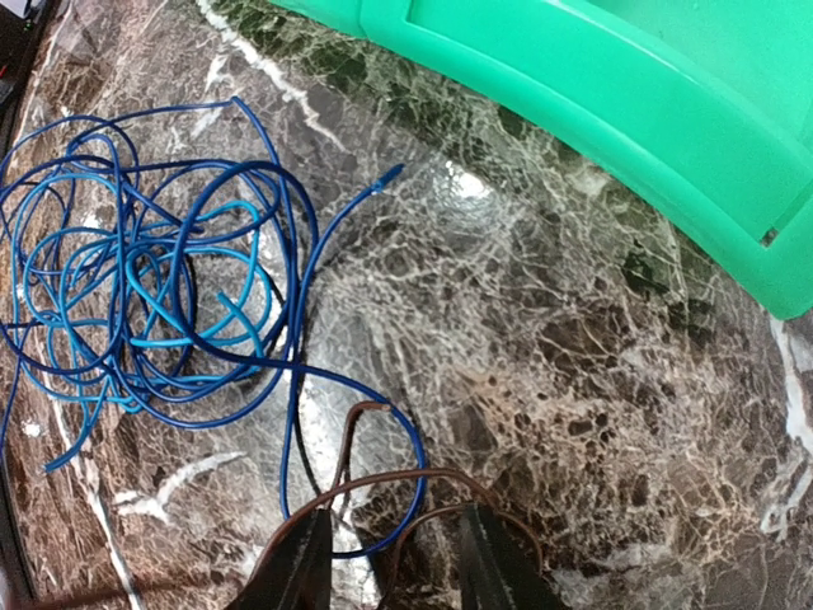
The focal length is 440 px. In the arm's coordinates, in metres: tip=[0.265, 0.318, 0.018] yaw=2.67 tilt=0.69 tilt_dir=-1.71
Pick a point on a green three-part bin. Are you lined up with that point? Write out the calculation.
Green three-part bin: pixel (684, 95)
Where the gripper would land if lowered vertically: (405, 518)
Error right in the image ≈ 0.063 m
Error up in the image ≈ 0.079 m
Image right, in the arm's axes = (cos(yaw), sin(yaw)) = (cos(2.67), sin(2.67)) = (-0.891, 0.454)
Image up, in the arm's axes = (-sin(yaw), cos(yaw)) = (-0.454, -0.891)
Move = error right · image right + error up · image up = 0.063 · (-0.891, 0.454) + 0.079 · (-0.454, -0.891) = (-0.092, -0.042) m
Target = tip + move = (0.265, 0.318) + (-0.092, -0.042) = (0.173, 0.276) m
Distance to move = √((-0.092)² + (-0.042)²) = 0.101 m
Lined up (within 0.02 m)? 0.101 ≥ 0.02, so no
